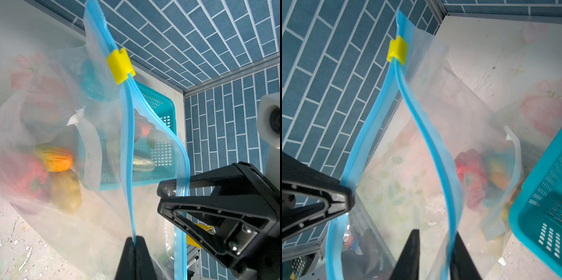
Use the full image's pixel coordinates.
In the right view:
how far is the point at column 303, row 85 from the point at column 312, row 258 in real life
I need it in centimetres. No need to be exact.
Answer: 69 centimetres or so.
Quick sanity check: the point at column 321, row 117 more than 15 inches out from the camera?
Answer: Yes.
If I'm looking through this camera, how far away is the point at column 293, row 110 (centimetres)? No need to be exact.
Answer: I'd say 46 centimetres.
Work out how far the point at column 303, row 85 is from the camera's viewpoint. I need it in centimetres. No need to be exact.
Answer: Looks like 45 centimetres.
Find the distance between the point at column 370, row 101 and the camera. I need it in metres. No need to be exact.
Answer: The camera is 0.59 metres from the point at column 370, row 101.
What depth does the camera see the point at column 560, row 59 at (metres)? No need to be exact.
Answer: 0.33 metres.
